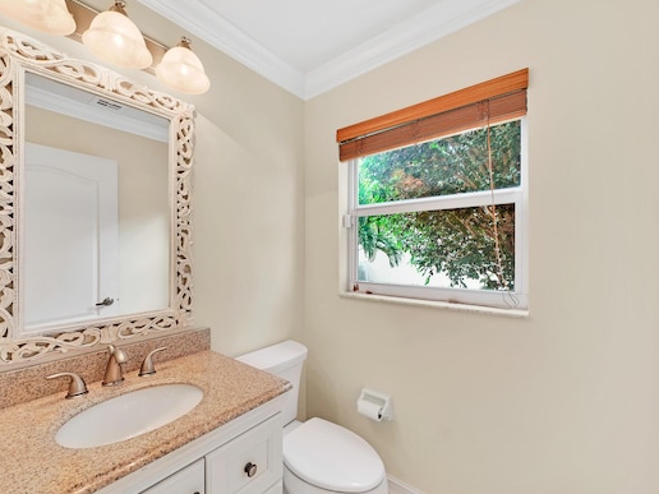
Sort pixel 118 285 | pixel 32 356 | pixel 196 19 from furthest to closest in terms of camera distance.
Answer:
pixel 196 19 > pixel 118 285 > pixel 32 356

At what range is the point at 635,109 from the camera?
100 cm

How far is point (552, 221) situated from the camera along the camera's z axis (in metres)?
1.13

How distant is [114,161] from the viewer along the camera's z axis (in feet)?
3.55

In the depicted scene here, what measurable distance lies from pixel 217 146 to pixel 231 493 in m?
1.31

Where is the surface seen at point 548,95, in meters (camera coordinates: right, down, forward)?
(0.80, -0.56, 1.13)

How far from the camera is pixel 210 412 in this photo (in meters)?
0.82

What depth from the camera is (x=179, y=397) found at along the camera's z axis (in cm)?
104

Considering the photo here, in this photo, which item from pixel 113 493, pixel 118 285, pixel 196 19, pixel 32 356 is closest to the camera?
pixel 113 493

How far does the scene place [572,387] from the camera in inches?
43.6

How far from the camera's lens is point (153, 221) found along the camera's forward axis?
3.83ft

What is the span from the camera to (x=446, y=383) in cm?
137

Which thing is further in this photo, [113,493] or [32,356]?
[32,356]

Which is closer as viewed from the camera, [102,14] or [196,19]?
[102,14]

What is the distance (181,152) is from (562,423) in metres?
1.80

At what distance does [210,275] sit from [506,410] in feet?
4.50

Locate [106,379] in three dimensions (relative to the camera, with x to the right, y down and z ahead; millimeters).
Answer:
(-749, 443, 978)

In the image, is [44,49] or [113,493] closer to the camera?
[113,493]

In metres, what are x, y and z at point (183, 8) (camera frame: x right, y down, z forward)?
(-0.62, -1.01, 1.23)

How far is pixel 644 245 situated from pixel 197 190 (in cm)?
164

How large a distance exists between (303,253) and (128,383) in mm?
1088

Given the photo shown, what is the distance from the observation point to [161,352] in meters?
1.18

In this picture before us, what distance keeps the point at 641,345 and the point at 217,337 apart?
1.58 metres
